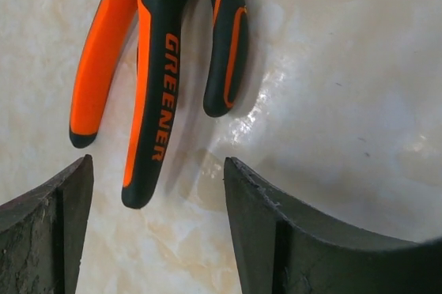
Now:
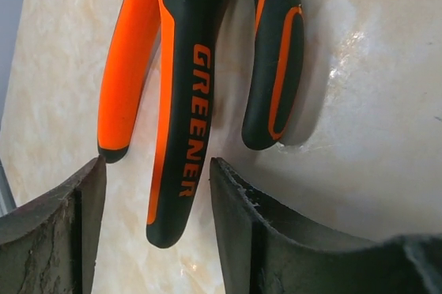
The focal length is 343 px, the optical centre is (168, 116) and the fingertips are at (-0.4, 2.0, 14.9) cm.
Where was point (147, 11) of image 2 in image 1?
[122, 10]
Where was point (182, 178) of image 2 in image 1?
[154, 143]
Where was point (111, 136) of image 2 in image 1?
[84, 122]
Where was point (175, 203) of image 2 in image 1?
[148, 166]
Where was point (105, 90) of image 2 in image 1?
[79, 81]
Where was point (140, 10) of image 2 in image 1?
[116, 9]
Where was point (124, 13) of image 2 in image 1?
[101, 12]
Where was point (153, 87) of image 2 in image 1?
[122, 78]
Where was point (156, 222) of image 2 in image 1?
[132, 183]
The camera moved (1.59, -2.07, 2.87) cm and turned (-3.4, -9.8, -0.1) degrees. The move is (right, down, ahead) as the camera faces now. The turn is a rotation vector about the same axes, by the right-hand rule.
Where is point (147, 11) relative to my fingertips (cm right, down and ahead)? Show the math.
Match in image 1: (122, 10)
Lens distortion: small
Corrected for the turn = (122, 10) rotated by (3.4, 9.8, 0.1) degrees = (181, -12)
Disparity in x = 181 - 147 = 34 px
Pixels from centre = 181 - 168 = 13 px
Depth = (focal length * move right - pixels from centre * move ahead) / disparity = (343 * 1.59 - 13 * 2.87) / 34 = (545.37 - 37.31) / 34 = 508.06 / 34 = 14.9 cm
Right of the camera = (x - centre x) * depth / focal length = (147 - 168) * 14.9 / 343 = -0.9 cm
Down from the camera = (y - centre y) * depth / focal length = (11 - 116) * 14.9 / 343 = -4.6 cm
Offset = (right, down, depth) - fingertips = (-0.9, -4.6, 14.9) - (-0.4, 2.0, 14.9) = (-0.5, -6.6, 0.0) cm
Between the fingers? no
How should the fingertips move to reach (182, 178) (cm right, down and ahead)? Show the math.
Match in image 1: (154, 143)
Lens distortion: small
Corrected for the turn = (154, 143) rotated by (3.4, 9.8, 0.1) degrees = (213, 123)
Disparity in y = 123 - 178 = -55 px
Pixels from centre = 123 - 116 = 7 px
Depth = (focal length * move down - pixels from centre * move ahead) / disparity = (343 * (-2.07) - 7 * 2.87) / (-55) = (-710.01 - 20.09) / (-55) = -730.1 / (-55) = 13.3 cm
Right of the camera = (x - centre x) * depth / focal length = (182 - 168) * 13.3 / 343 = 0.5 cm
Down from the camera = (y - centre y) * depth / focal length = (178 - 116) * 13.3 / 343 = 2.4 cm
Offset = (right, down, depth) - fingertips = (0.5, 2.4, 13.3) - (-0.4, 2.0, 14.9) = (0.9, 0.4, -1.6) cm
Between the fingers? maybe
